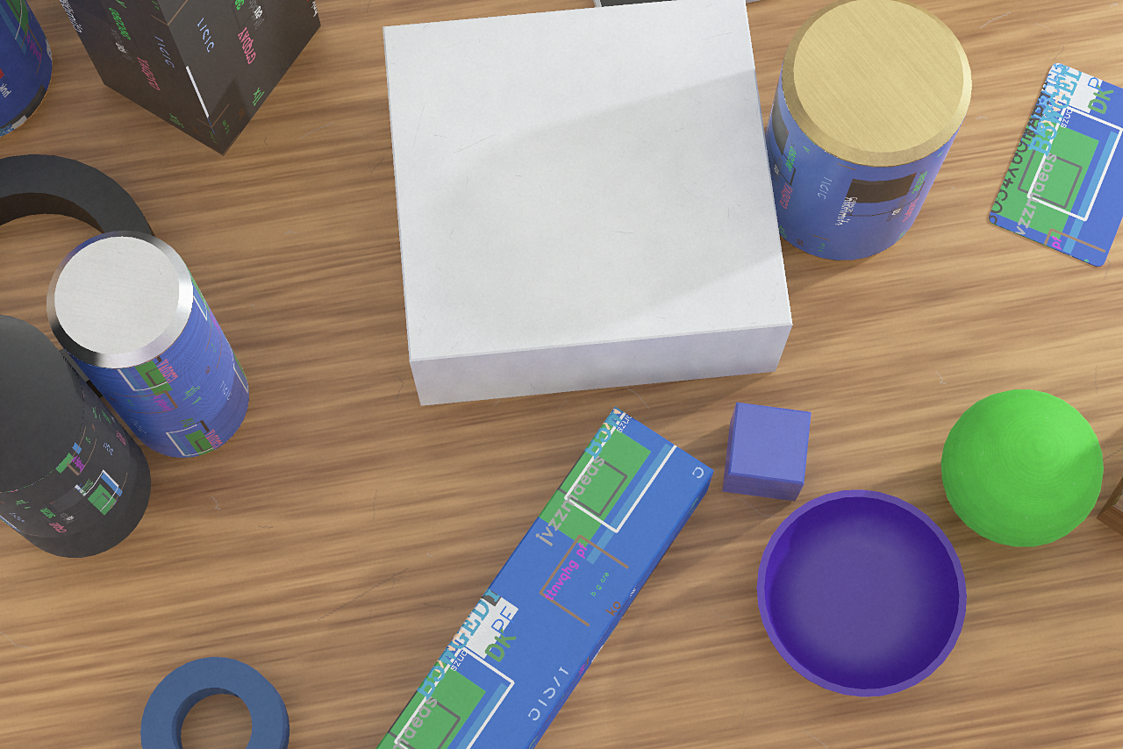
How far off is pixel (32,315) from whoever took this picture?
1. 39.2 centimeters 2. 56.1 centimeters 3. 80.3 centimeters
3. 80.3 centimeters
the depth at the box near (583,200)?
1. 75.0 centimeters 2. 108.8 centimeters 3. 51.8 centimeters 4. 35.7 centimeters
1. 75.0 centimeters
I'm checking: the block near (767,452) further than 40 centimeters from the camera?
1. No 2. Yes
2. Yes
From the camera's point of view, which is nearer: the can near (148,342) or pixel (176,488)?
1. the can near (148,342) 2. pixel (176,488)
1. the can near (148,342)
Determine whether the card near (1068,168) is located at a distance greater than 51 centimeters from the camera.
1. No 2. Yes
2. Yes
